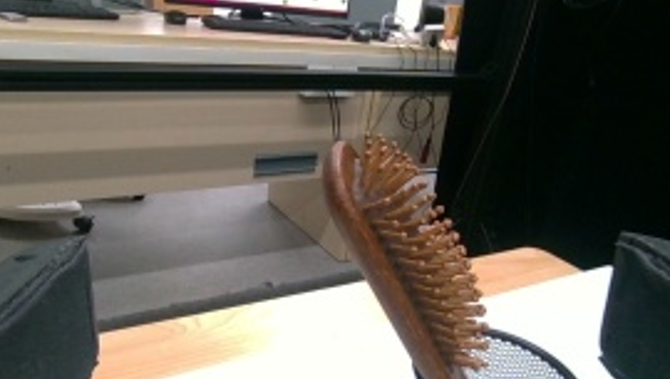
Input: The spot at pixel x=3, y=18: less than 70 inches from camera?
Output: Yes
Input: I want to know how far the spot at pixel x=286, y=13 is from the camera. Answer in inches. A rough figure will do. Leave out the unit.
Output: 70
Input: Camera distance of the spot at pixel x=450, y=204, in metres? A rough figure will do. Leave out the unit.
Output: 1.62
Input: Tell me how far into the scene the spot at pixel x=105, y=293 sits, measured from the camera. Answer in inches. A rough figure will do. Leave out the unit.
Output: 59
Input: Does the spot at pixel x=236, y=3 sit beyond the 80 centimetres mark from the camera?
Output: Yes
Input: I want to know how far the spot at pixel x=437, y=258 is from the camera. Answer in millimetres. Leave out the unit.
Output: 237
